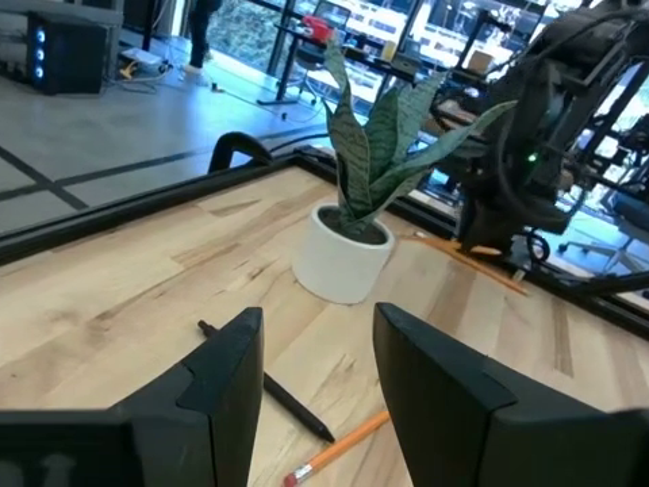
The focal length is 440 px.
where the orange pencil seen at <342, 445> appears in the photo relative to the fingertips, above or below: below
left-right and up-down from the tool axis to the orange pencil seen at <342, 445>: right: 4 centimetres / down: 19 centimetres
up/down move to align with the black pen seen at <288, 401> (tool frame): down: 17 centimetres
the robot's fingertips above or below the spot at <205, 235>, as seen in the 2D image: below
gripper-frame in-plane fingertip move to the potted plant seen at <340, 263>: right: 5 centimetres / down: 11 centimetres
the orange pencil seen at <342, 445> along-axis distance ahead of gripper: 15 centimetres
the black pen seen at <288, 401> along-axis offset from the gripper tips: 18 centimetres
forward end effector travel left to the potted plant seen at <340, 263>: 32 centimetres
